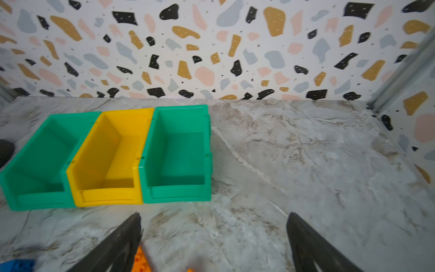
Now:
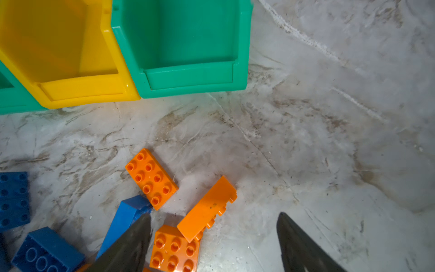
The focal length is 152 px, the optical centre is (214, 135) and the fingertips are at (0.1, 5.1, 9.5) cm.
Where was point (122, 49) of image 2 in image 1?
[140, 177]
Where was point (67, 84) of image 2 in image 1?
[99, 192]
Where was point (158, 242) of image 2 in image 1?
out of view
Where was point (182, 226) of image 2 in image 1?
out of view
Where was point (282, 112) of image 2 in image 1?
[237, 217]
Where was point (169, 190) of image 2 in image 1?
out of view
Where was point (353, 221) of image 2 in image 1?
out of view
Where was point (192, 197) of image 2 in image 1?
out of view
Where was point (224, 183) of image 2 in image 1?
out of view
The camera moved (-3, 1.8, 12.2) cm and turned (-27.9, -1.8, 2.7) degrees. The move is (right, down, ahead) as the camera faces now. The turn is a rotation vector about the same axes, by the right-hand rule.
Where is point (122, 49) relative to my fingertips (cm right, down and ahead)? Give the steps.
Same point in image 1: (140, 177)
Lens distortion: small, but non-square pixels can throw off triangulation
Depth ≈ 14.4 cm
Right of the camera ≈ -8.7 cm
Down from the camera ≈ -7.6 cm
Offset = (right, down, depth) − fingertips = (-8.7, -7.6, 14.4) − (0.1, 5.1, 9.5) = (-8.8, -12.7, 4.9) cm
Would the fingertips close on that exact spot? no
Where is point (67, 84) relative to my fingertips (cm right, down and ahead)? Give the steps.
Same point in image 1: (99, 192)
Lens distortion: small
With the camera's turn undone = (99, 192) rotated by (27.9, 1.8, -2.7) degrees = (114, 120)
Parallax in x = 114 − 67 = 47 px
Pixels from centre = 114 − 214 = -100 px
Depth = (focal length × move right − pixels from centre × move ahead) / parallax = (152 × (-3) − (-100) × 12.2) / 47 = (-456 − (-1220)) / 47 = 764 / 47 = 16.3 cm
Right of the camera ≈ -15.7 cm
Down from the camera ≈ -5.0 cm
Offset = (right, down, depth) − fingertips = (-15.7, -5.0, 16.3) − (0.1, 5.1, 9.5) = (-15.8, -10.1, 6.8) cm
Would the fingertips close on that exact spot? no
